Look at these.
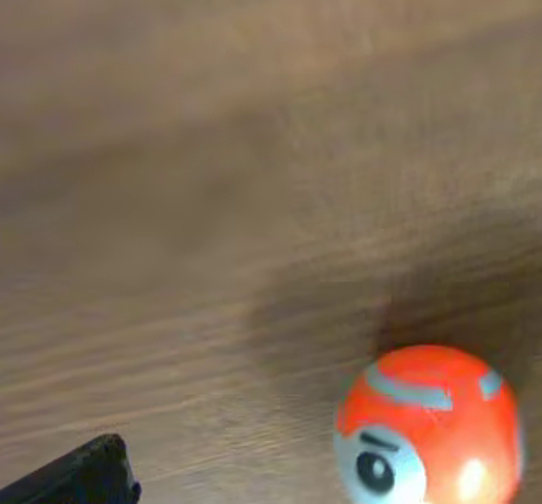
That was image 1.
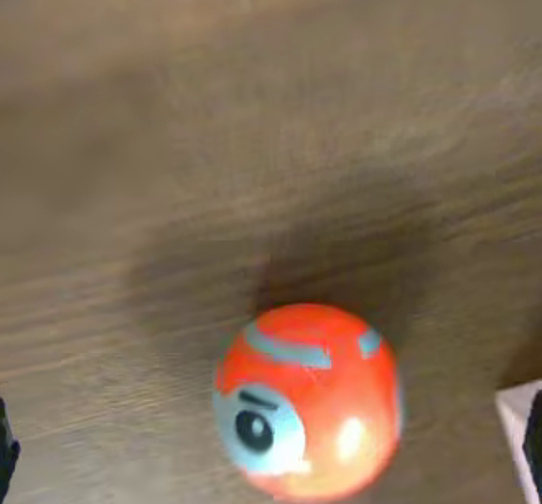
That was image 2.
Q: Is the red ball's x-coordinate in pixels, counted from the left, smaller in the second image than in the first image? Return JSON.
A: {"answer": "yes"}
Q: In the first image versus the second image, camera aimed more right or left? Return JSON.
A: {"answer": "left"}
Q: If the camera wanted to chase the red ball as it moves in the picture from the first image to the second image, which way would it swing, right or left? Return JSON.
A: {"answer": "left"}
